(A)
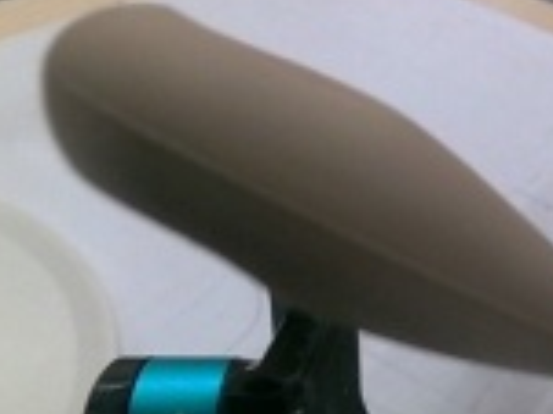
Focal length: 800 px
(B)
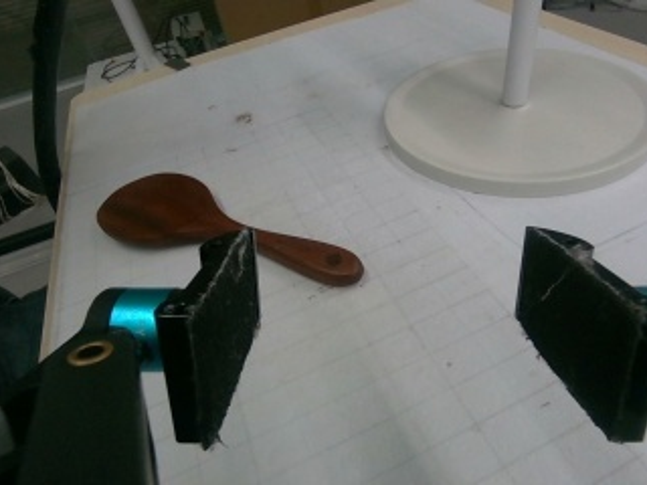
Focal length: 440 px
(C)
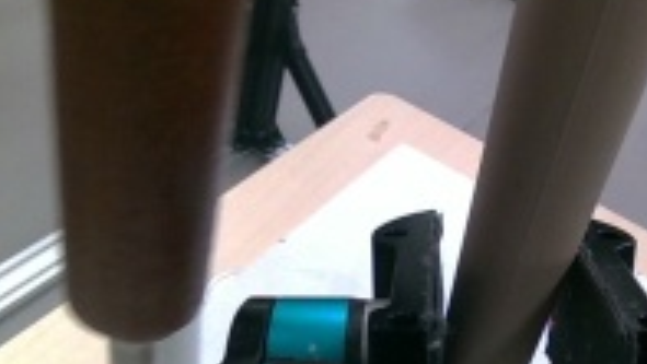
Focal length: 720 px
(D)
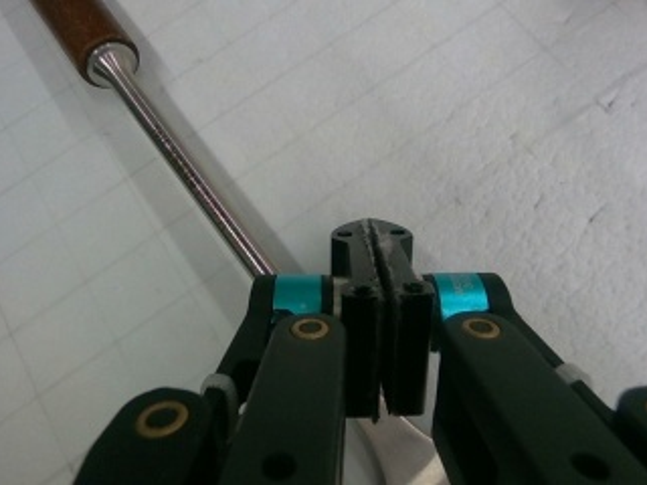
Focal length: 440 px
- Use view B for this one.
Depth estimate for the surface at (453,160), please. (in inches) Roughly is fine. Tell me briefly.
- That's 12 in.
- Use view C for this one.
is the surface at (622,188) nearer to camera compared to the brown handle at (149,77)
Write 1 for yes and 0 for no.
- 0
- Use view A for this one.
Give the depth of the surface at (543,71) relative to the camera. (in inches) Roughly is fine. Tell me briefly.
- I'd estimate 19 in.
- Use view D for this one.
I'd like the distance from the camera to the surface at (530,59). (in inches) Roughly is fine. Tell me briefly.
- I'd estimate 5 in.
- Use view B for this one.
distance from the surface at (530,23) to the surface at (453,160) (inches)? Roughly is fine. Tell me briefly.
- Around 4 in.
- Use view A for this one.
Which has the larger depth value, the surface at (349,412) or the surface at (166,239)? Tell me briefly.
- I'd go with the surface at (166,239).
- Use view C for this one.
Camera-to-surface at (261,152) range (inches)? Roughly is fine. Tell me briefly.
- It's about 67 in away.
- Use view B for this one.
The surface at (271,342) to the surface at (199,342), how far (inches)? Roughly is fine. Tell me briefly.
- It's about 7 in.
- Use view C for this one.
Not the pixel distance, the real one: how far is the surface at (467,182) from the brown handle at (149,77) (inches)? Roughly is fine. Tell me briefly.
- Around 24 in.
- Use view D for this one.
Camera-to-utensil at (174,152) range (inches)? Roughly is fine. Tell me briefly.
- Somewhere near 5 in.
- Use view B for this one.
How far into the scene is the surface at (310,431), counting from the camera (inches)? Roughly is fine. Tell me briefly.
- Roughly 8 in from the viewpoint.
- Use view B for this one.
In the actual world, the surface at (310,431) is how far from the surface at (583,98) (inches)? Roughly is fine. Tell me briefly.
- About 12 in apart.
